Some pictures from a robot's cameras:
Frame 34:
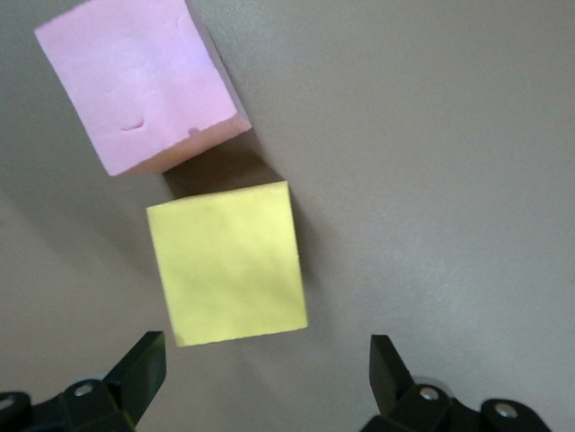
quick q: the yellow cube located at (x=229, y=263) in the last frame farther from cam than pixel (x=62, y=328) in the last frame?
no
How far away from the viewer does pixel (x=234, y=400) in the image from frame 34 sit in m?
0.218 m
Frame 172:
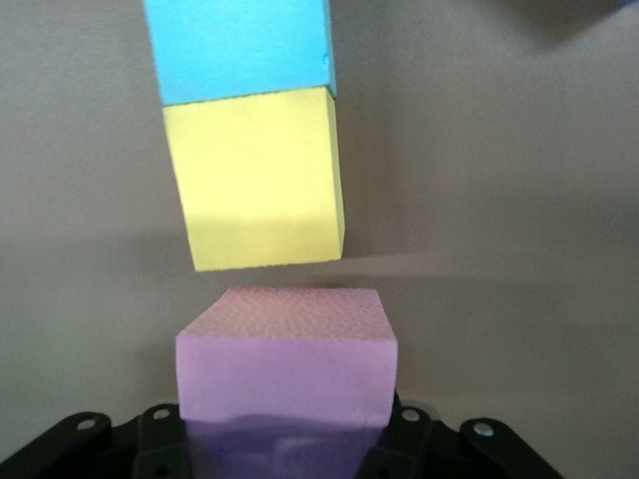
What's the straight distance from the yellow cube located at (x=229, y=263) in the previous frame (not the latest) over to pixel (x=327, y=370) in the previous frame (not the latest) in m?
0.115 m
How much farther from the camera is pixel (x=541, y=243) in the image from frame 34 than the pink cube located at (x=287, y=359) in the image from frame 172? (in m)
0.102 m
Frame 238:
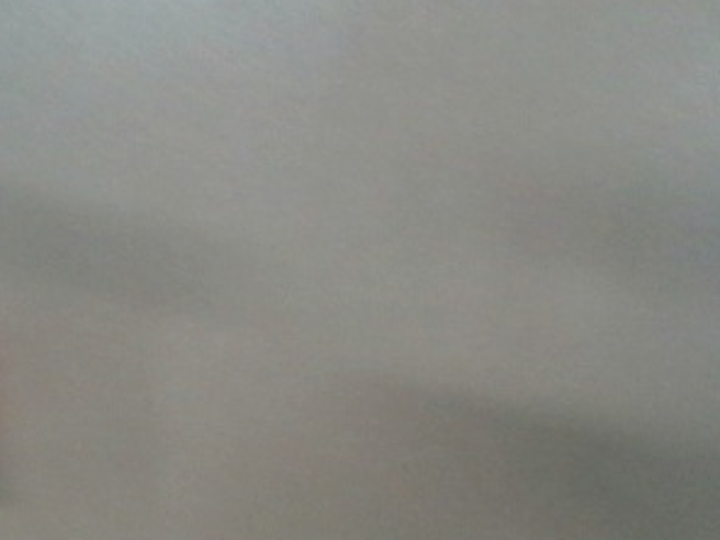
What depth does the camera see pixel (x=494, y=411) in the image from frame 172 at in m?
0.224 m
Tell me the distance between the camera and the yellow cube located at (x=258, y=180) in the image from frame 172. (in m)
0.148 m
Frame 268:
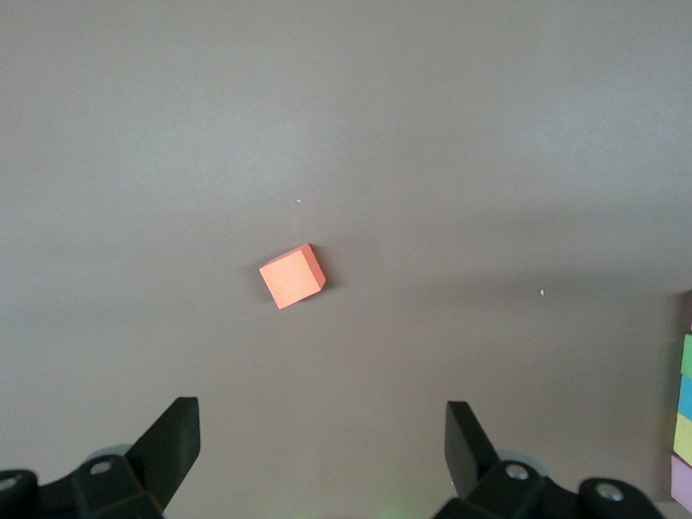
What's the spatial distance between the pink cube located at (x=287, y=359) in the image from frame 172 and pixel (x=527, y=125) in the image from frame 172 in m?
0.164 m
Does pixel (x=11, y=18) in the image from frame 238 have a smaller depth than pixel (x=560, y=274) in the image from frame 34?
no
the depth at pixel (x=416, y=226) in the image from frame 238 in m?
0.312 m
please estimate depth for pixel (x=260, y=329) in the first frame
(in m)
0.147 m
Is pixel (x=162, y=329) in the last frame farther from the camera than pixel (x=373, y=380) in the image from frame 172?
yes
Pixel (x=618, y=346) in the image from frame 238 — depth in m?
0.316 m
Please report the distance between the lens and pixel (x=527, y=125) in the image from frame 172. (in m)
0.187 m
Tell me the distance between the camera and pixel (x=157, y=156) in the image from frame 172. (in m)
0.205 m
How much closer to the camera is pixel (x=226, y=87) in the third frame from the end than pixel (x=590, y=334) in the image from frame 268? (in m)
0.450 m
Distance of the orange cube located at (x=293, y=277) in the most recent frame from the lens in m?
0.525 m
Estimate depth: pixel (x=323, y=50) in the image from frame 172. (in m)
0.134 m
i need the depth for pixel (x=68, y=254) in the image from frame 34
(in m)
0.206 m
